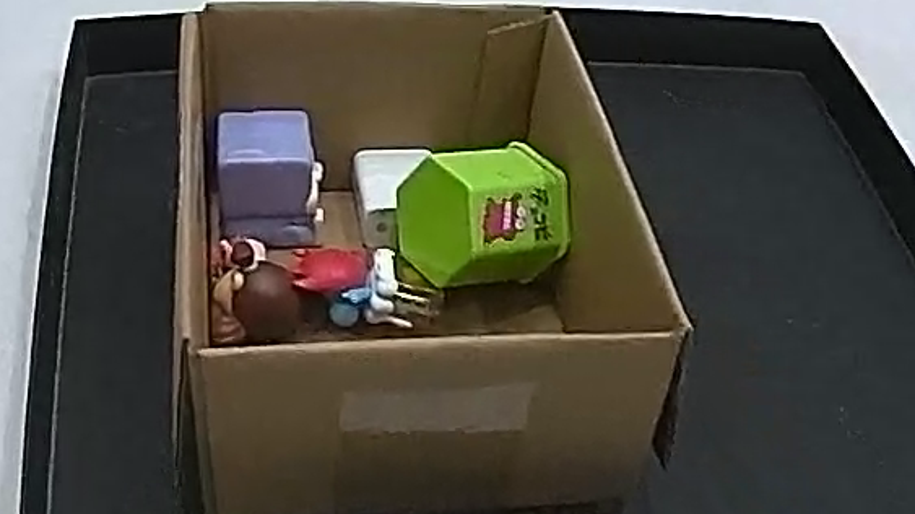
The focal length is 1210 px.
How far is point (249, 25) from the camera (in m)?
0.472
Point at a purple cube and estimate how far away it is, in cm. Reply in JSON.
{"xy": [272, 169], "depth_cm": 47.5}
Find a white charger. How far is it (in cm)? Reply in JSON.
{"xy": [385, 186], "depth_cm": 50.5}
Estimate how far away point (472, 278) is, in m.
0.466
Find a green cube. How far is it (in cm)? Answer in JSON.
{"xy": [491, 218], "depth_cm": 44.8}
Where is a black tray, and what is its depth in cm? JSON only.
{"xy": [841, 316], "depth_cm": 52.6}
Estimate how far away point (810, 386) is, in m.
0.498
